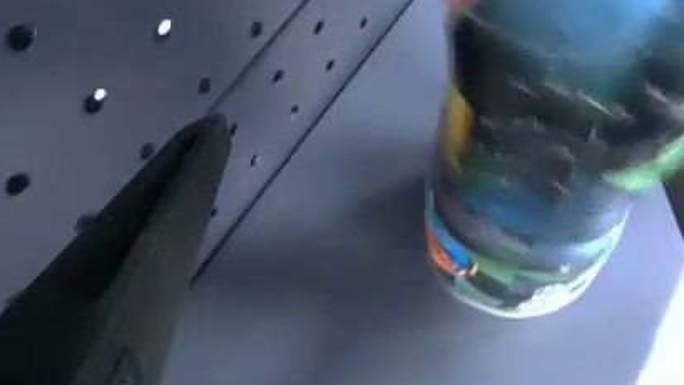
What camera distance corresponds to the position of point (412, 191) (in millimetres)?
215

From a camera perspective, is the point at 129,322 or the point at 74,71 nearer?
the point at 129,322

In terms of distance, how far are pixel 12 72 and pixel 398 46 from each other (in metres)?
0.17

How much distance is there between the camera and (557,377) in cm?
18.2

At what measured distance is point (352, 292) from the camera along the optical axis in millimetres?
203

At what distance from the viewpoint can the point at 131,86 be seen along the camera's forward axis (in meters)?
0.14

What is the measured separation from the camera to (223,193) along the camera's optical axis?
20.0 centimetres

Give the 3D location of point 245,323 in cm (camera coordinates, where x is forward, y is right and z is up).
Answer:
(20.3, -3.4, -4.7)

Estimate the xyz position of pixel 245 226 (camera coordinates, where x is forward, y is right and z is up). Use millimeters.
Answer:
(217, -37, -13)

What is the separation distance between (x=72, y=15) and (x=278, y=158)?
0.358 feet

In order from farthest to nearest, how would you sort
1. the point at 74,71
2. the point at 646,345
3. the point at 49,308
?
the point at 646,345
the point at 74,71
the point at 49,308

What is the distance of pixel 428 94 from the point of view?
0.23 metres

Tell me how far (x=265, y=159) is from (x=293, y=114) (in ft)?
0.07

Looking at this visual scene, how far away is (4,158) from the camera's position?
119 mm

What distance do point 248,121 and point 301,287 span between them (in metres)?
0.06

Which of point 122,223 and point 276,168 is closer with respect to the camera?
point 122,223

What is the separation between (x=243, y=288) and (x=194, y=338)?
2.4 centimetres

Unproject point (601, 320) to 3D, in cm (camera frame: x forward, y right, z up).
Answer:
(18.7, 9.1, -4.5)

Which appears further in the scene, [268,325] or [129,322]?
[268,325]

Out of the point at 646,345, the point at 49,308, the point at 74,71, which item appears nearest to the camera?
the point at 49,308

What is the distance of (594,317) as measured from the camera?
18.8 centimetres

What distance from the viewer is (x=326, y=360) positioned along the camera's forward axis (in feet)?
0.64

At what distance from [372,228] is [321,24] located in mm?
78
